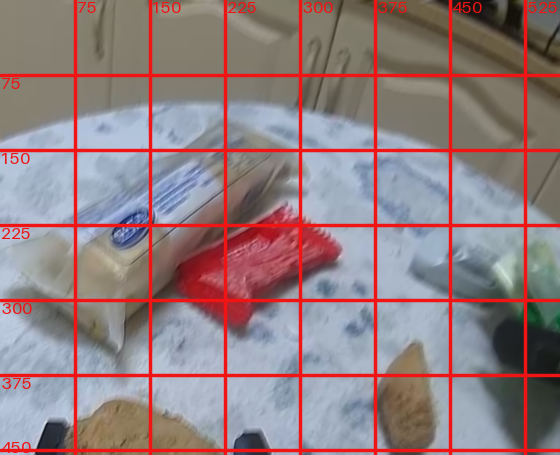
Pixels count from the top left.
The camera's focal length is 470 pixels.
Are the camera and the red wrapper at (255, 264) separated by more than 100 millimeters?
yes
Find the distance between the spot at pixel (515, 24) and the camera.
~801 millimeters
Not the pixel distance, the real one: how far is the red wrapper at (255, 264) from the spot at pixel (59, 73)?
~894 millimeters
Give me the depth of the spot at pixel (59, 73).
~877 millimeters
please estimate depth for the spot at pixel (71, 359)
~122 millimeters
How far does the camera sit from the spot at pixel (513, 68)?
~634 millimeters
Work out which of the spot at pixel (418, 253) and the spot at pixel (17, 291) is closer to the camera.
the spot at pixel (17, 291)
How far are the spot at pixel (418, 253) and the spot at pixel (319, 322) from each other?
~70 millimeters
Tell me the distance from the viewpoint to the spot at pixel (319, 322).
~161 millimeters
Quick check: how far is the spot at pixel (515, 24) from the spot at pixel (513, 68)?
~257 millimeters
